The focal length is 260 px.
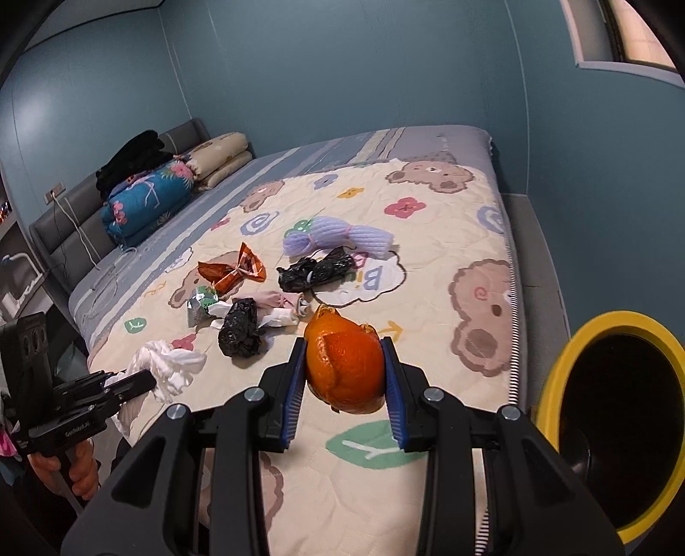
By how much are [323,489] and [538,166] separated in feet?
5.24

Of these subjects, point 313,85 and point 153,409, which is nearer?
point 153,409

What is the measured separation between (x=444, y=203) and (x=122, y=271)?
1417 millimetres

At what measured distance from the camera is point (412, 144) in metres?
1.04

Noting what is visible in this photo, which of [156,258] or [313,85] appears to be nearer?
[156,258]

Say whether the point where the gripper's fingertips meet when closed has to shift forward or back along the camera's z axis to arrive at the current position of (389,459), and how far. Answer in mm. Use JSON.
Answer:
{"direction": "forward", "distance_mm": 63}

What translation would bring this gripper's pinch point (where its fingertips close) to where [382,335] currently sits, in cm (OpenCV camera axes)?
(4.6, 3.4, 18.5)

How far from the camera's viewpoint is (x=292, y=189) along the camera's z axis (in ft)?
2.63

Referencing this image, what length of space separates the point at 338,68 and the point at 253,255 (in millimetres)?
1528

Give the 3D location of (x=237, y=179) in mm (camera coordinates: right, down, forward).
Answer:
(-684, -629, 1513)

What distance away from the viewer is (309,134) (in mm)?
1737

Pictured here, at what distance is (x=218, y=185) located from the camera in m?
1.64

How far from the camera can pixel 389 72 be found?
4.043 ft

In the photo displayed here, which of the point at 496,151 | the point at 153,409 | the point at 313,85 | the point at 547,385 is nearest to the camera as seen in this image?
the point at 547,385

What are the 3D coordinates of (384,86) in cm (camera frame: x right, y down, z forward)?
(25.0, -119.4, 131.3)

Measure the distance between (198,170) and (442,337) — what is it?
1811 mm

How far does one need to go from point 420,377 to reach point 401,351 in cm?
20.4

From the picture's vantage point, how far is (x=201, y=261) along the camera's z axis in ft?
2.11

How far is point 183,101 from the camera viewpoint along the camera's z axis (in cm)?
179.4

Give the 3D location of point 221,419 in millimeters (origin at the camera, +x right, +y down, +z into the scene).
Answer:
(-36, 42, 64)

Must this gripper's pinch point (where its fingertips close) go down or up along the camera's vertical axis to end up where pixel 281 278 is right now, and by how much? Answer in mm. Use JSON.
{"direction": "up", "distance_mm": 35}

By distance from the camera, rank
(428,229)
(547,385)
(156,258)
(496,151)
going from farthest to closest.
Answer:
(496,151) > (156,258) > (428,229) > (547,385)

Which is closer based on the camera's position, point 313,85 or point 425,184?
point 425,184

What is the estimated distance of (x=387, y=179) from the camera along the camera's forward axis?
638 mm

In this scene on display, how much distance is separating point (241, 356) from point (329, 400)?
11.27 inches

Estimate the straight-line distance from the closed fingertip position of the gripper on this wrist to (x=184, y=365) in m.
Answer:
0.14

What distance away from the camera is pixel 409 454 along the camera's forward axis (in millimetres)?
190
